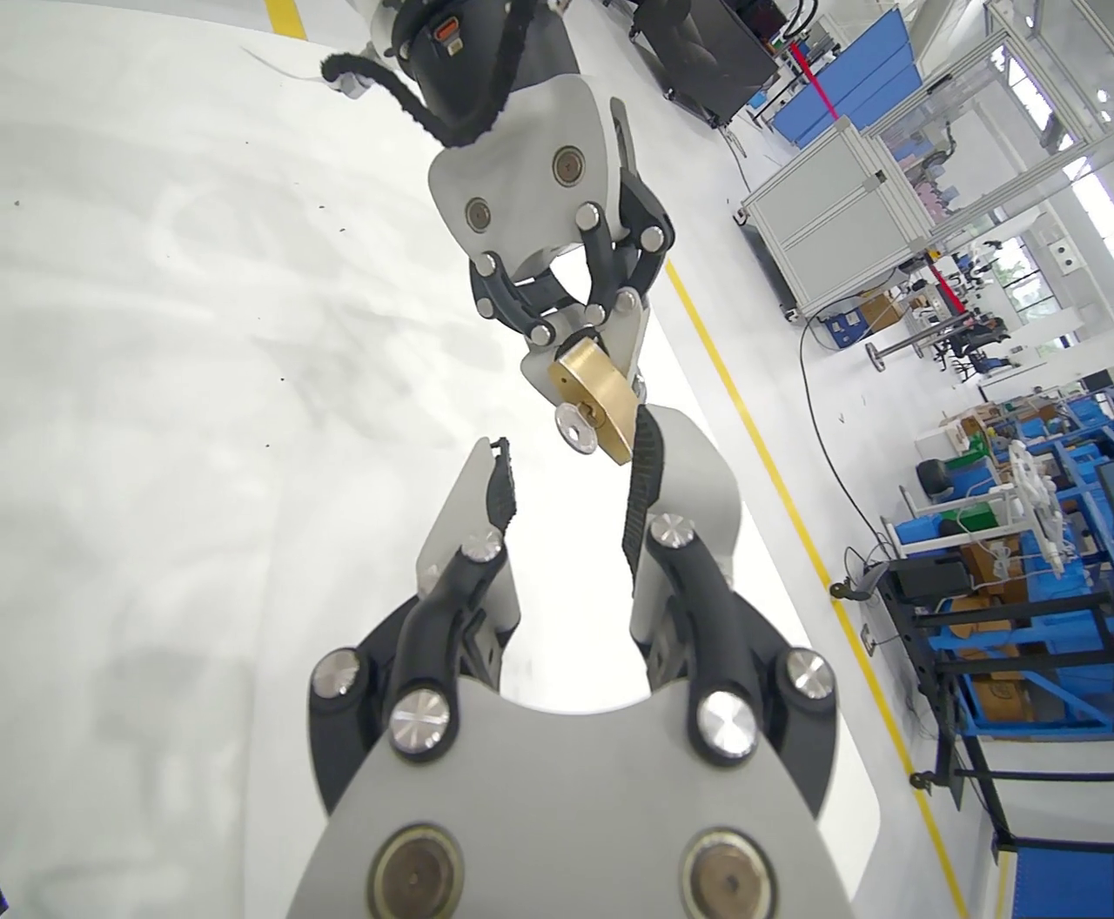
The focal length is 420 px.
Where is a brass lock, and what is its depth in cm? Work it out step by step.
Pixel: (586, 378)
Edges: (584, 417), (628, 382)
Apparent size = √((628 − 584)² + (417 − 382)²) = 56 px
Actual size ≈ 2.2 cm
Distance = focal length × actual size ÷ apparent size = 420 × 2.2 ÷ 56 = 16.5 cm
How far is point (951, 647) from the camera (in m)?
1.985
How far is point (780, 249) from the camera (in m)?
2.816
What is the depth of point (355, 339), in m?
0.297
